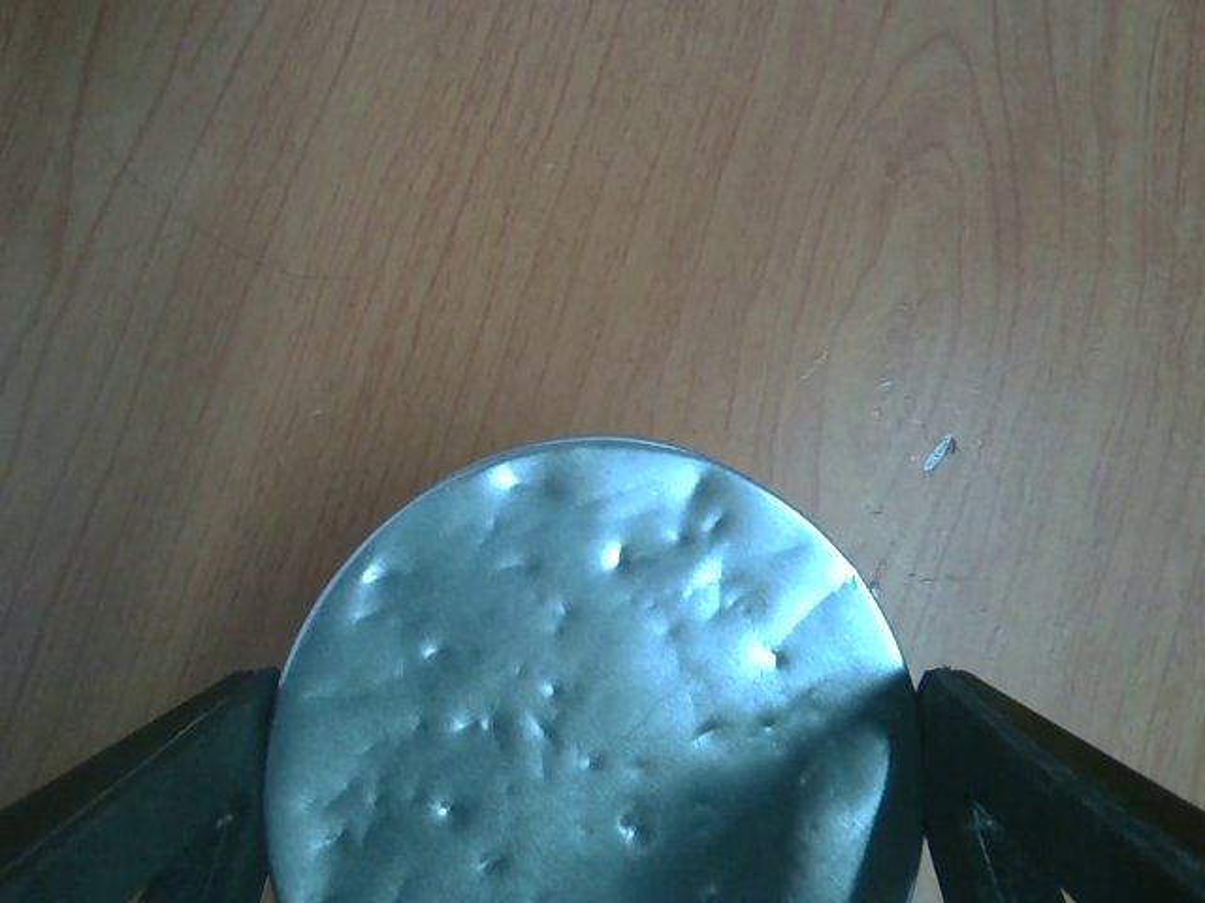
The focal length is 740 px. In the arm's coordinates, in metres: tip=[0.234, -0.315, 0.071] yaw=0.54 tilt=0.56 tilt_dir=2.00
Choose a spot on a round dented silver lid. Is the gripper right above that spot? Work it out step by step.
Round dented silver lid: pixel (584, 659)
Going straight down, the gripper lands at: (601, 720)
Offset right in the image ≈ -0.002 m
Offset up in the image ≈ 0.008 m
Image right, in the arm's axes = (cos(yaw), sin(yaw)) = (cos(0.54), sin(0.54)) = (0.858, 0.514)
Image up, in the arm's axes = (-sin(yaw), cos(yaw)) = (-0.514, 0.858)
Move = offset right × image right + offset up × image up = -0.002 × (0.858, 0.514) + 0.008 × (-0.514, 0.858) = (-0.006, 0.006) m
New position = tip + move = (0.234, -0.315) + (-0.006, 0.006) = (0.228, -0.309) m
Length of the move = √((-0.006)² + 0.006²) = 0.008 m
Lined up (within 0.02 m)? 0.008 < 0.02, so yes
